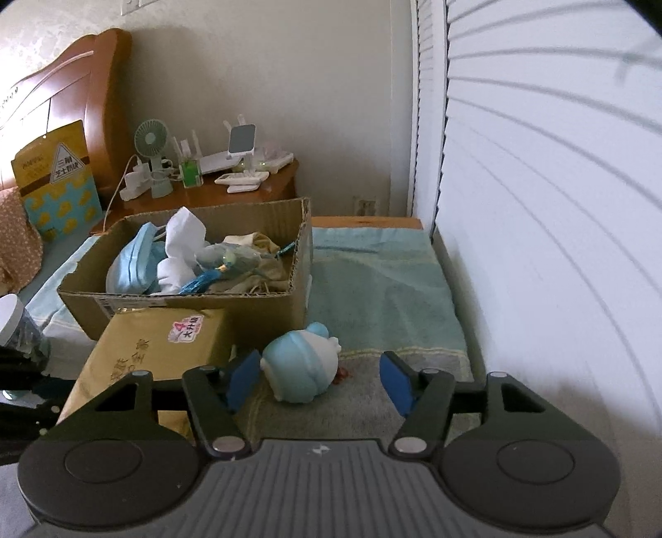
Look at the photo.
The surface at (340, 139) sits 32 in from the camera.
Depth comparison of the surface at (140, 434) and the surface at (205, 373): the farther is the surface at (205, 373).
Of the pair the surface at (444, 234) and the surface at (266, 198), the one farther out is the surface at (266, 198).
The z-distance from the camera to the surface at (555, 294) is 5 in.
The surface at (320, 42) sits 25 in from the camera.
